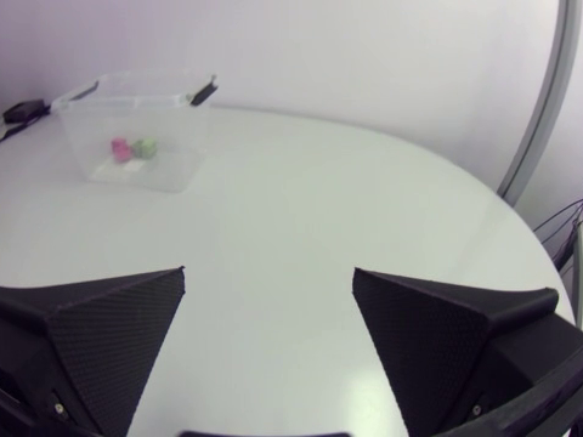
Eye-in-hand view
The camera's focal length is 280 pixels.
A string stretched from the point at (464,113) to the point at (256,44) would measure 63.6cm.
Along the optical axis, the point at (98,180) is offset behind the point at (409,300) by 37.2cm.
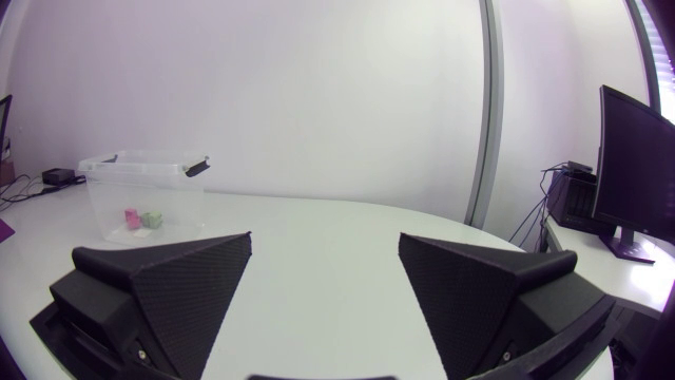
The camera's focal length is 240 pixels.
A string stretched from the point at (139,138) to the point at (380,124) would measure 88.9cm.
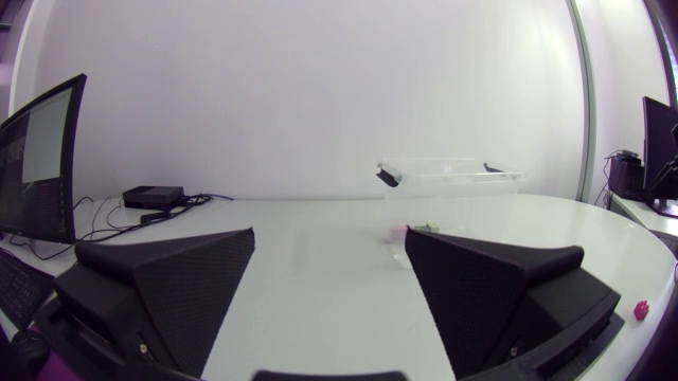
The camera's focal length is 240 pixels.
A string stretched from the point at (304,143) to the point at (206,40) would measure 52.6cm.
